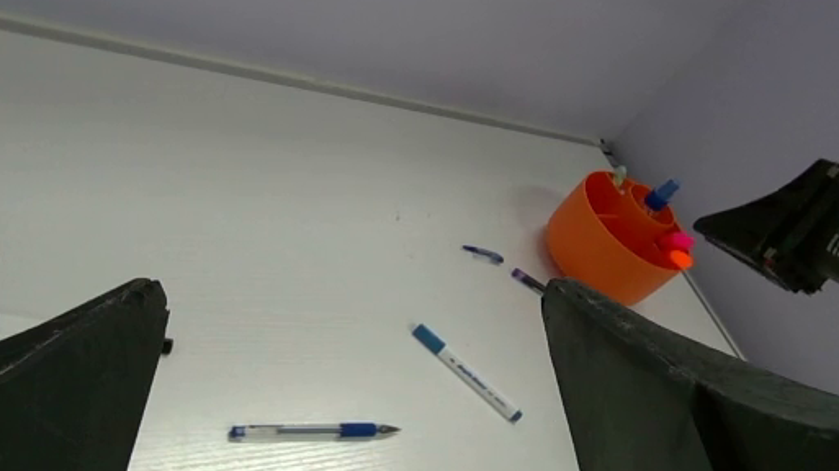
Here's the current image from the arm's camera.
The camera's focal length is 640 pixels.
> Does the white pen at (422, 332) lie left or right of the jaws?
In the photo, the white pen at (422, 332) is found to the right of the gripper.
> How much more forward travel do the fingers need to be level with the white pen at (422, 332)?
For the fingertips to be even with the white pen at (422, 332), the arm must advance 0.208 metres.
